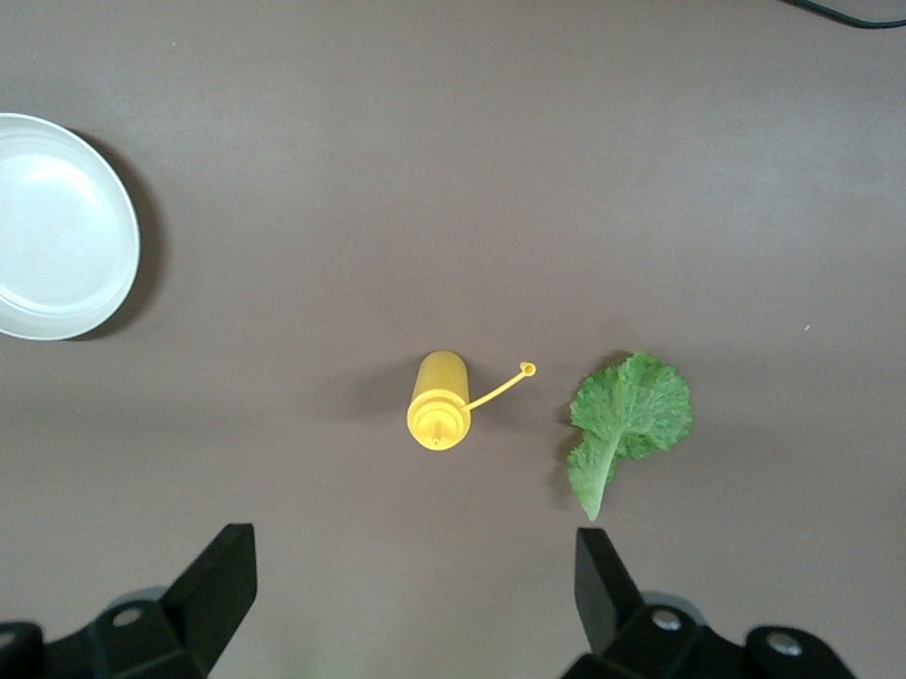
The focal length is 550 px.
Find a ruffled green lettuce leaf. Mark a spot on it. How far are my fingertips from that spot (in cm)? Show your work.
Where the fingertips would meet: pixel (420, 541), depth ≈ 16.4 cm
Ruffled green lettuce leaf: pixel (630, 413), depth ≈ 53.7 cm
Ahead = object depth − fingertip depth = 53.7 − 16.4 = 37.3 cm
Right of the fingertips ≈ 18.2 cm
Down from the fingertips ≈ 1.1 cm
Total distance = √(ahead² + right² + down²) = √(37.3² + 18.2² + 1.1²) = 41.5 cm
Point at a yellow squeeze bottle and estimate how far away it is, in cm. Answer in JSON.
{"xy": [438, 402], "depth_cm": 40.1}
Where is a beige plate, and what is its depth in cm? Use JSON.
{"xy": [57, 227], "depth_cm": 50.3}
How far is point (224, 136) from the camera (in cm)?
49.5
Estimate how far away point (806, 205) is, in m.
0.513
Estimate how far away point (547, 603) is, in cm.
60.5
